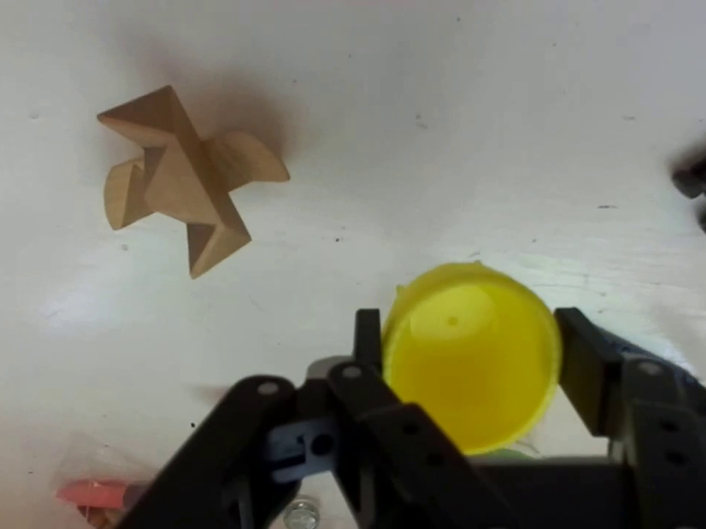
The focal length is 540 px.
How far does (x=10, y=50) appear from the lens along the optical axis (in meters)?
0.213

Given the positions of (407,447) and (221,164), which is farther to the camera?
(221,164)

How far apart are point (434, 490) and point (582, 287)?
0.196m

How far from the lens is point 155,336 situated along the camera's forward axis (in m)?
0.264

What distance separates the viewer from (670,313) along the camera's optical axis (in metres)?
0.253

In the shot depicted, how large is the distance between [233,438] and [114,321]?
18.5cm

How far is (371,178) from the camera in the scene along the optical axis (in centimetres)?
23.1

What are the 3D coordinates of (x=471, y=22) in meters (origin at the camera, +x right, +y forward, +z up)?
(0.046, 0.206, 0.093)

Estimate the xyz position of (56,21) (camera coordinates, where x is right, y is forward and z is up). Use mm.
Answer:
(-112, 209, 92)

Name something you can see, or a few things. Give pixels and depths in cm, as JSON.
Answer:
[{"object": "yellow bowl", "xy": [473, 367], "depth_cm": 17.3}]

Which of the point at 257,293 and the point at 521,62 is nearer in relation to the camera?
the point at 521,62

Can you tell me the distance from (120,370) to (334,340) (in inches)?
4.23

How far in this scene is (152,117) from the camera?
185 mm

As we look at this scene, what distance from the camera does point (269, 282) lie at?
0.251m

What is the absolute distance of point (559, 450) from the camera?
11.31 inches

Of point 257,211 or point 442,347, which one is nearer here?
point 442,347

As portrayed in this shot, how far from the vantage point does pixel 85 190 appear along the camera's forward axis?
235 millimetres

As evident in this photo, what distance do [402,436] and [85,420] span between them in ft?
0.808
